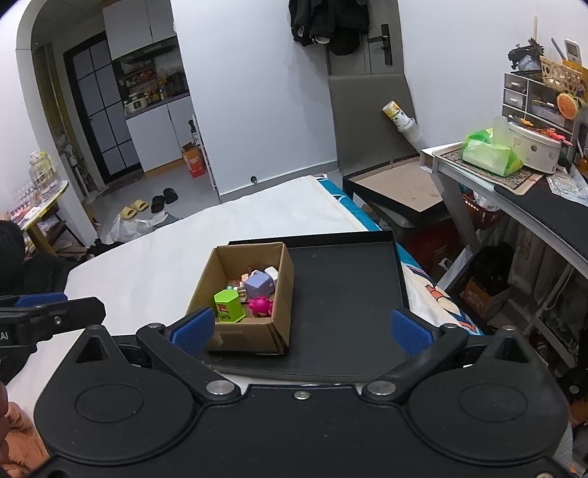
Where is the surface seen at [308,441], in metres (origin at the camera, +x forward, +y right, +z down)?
(0.042, 0.001, 0.037)

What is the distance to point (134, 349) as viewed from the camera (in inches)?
2.98

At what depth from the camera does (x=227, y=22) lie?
3.992 ft

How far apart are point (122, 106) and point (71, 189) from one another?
166.9cm

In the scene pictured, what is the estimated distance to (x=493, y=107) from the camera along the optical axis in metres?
0.66

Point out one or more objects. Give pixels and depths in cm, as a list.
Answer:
- cluttered desk [521, 183]: 35.3 cm
- kitchen alcove [146, 92]: 240.6 cm

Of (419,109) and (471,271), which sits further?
(419,109)

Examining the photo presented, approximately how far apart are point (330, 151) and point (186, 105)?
1.66 meters

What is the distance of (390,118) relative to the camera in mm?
995

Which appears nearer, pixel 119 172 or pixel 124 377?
pixel 124 377

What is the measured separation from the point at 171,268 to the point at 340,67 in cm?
154.6

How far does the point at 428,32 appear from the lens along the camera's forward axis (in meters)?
0.74

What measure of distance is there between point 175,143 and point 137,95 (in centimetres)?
76.5

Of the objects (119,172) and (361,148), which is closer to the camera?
(361,148)

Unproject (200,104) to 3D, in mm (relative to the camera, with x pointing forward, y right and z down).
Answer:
(1489, -638, -879)

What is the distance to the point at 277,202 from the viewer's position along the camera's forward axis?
0.89m

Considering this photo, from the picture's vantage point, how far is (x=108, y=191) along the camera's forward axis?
106.54 inches

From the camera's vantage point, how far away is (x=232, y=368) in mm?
427
